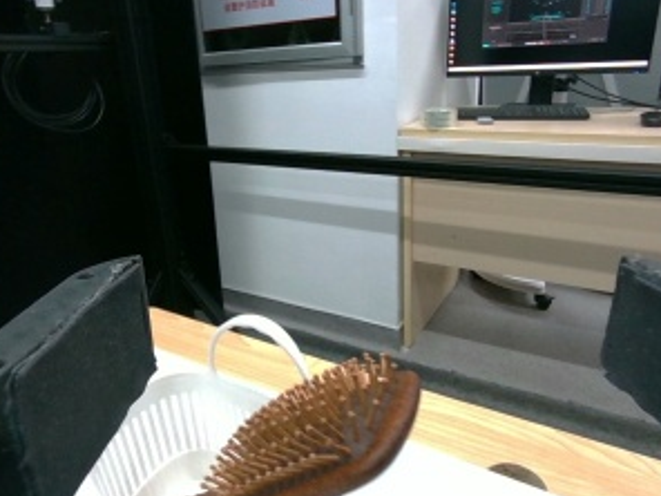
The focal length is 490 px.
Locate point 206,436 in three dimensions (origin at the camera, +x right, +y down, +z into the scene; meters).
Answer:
(-0.092, 0.140, 0.360)

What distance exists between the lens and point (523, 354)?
1557mm

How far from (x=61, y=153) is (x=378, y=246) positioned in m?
0.987

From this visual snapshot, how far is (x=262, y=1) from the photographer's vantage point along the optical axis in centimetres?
143.9

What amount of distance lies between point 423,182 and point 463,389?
2.029ft

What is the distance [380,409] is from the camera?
21.9 centimetres

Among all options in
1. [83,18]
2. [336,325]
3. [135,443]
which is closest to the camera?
[135,443]

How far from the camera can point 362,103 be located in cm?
140.3

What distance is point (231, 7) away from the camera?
150.2cm

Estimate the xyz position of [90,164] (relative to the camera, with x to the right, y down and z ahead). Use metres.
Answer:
(-0.730, -0.255, 1.471)

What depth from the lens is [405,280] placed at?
1566mm

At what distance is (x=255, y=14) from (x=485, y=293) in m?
1.331

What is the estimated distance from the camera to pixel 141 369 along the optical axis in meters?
0.092

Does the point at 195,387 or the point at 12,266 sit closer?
the point at 195,387

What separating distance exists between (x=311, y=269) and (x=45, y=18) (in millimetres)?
1062

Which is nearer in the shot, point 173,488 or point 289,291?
point 173,488

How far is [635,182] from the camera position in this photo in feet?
2.900

